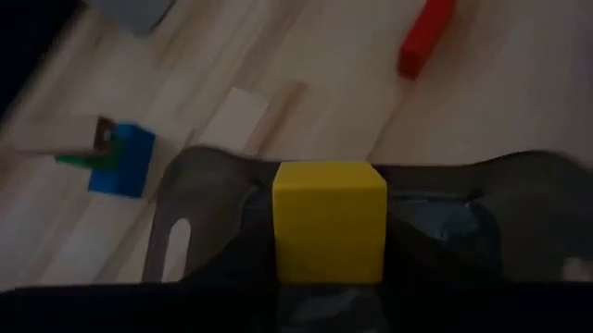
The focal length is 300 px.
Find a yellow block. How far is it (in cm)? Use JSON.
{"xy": [330, 193], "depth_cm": 8.1}
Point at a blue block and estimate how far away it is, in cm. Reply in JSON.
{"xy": [120, 181], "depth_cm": 24.7}
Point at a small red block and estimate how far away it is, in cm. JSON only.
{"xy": [424, 33], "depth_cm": 20.2}
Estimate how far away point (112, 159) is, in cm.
24.0
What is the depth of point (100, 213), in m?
0.272
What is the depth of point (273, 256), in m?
0.079
